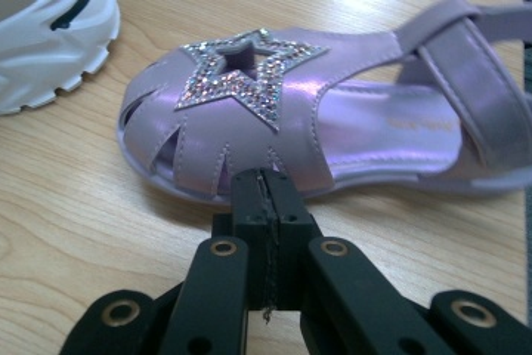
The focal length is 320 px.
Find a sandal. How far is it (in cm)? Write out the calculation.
Location: (439, 130)
Opposite edges: (330, 32), (335, 188)
Apparent span = √((335 - 330)² + (188 - 32)²) = 156 px
Real span ≈ 5.9 cm
Distance from the camera = focal length · real span / apparent span = 320 · 5.9 / 156 = 12.1 cm
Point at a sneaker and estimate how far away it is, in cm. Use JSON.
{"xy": [11, 49], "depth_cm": 12.7}
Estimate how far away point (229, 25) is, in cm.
18.2
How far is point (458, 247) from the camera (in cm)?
13.1
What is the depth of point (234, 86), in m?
0.11
